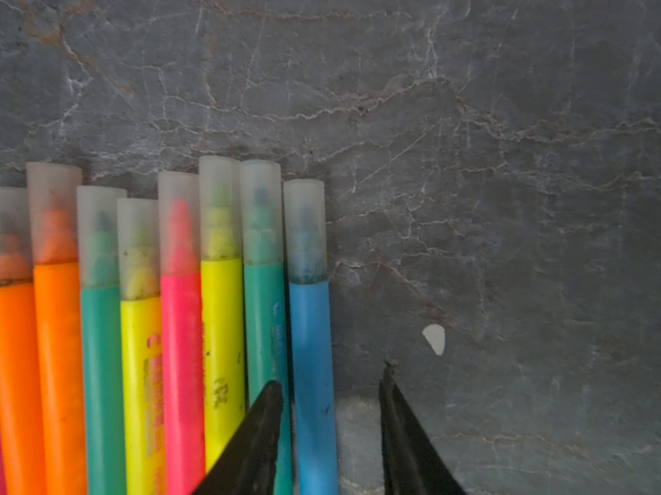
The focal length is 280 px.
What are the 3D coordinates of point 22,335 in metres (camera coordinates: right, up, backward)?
(-0.116, -0.031, -0.106)

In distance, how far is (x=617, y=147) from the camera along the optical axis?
0.108 metres

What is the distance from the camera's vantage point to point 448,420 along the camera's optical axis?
11.9 cm

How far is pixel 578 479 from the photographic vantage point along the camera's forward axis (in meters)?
0.120

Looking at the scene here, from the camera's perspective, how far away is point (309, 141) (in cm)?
11.1

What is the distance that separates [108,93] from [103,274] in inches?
2.68

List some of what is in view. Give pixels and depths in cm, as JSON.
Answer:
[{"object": "small white fleck", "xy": [433, 339], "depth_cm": 11.6}, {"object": "outermost blue pen", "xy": [314, 343], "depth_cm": 10.7}]

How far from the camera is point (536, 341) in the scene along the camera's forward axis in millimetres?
115

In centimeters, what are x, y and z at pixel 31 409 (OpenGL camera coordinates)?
(-11.4, -5.7, -10.7)

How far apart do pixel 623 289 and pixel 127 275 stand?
0.628ft

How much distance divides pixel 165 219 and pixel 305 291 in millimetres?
57

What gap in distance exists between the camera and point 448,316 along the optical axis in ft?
0.378

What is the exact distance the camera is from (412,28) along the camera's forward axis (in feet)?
0.347

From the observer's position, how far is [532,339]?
115 millimetres

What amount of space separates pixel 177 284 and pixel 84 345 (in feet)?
0.134
